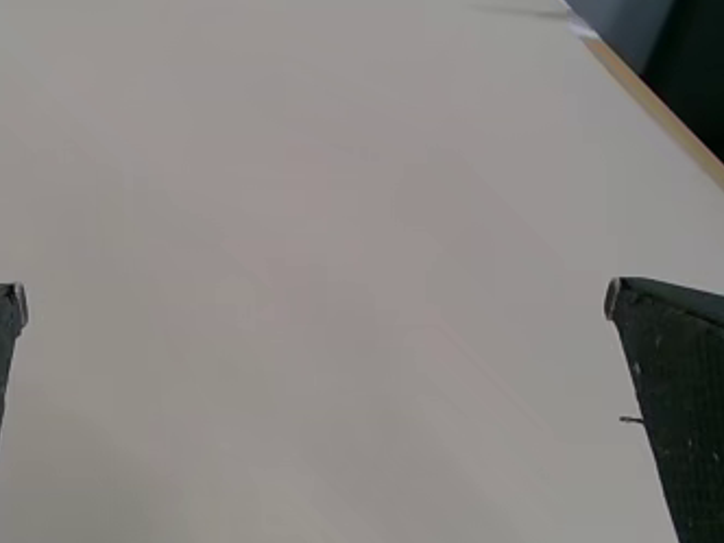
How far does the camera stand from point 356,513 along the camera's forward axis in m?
0.158

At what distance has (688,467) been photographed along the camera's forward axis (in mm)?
89

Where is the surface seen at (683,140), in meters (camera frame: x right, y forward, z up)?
(0.134, 0.375, 0.055)

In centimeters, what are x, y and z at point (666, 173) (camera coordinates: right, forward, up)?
(11.5, 34.2, 3.8)

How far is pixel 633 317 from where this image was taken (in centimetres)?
10.2

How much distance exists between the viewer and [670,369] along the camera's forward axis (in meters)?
0.094

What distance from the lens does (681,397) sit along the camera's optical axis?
3.57 inches

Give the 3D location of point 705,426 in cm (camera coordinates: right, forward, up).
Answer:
(3.3, 8.6, -1.5)

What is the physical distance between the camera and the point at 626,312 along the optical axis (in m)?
0.104

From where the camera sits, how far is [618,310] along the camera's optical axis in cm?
10.6

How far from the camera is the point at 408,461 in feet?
0.563

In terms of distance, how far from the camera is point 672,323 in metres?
0.093
